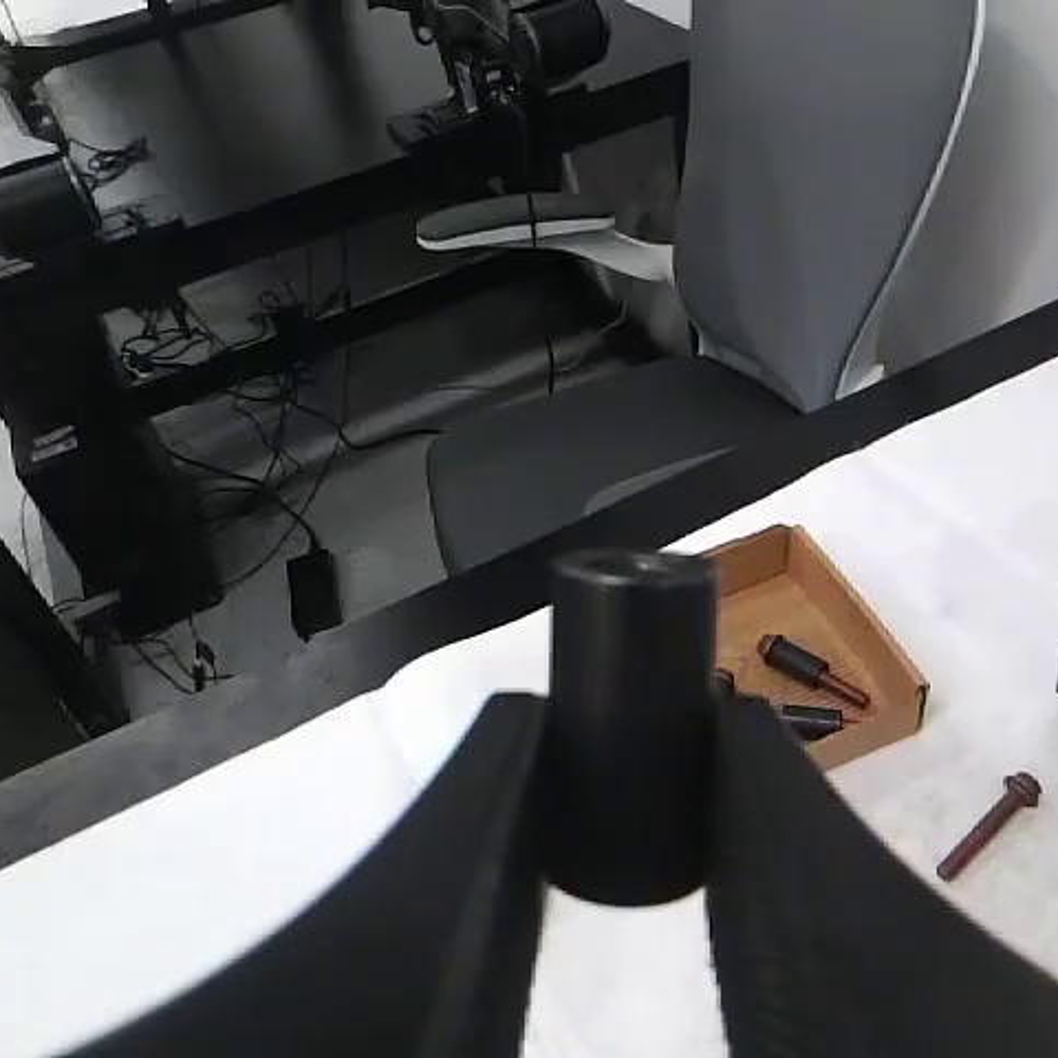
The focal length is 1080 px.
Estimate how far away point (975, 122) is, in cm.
111.8
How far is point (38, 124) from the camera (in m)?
1.097
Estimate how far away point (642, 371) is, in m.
1.442
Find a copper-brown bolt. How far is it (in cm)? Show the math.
Pixel: (1023, 792)
Edges: (937, 873), (1032, 778)
Apparent span = √((1032 - 937)² + (873 - 778)²) = 134 px
Actual span ≈ 7.3 cm
Distance = focal length · actual span / apparent span = 1080 · 7.3 / 134 = 58.8 cm
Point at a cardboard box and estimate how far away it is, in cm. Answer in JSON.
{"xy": [783, 589], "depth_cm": 71.6}
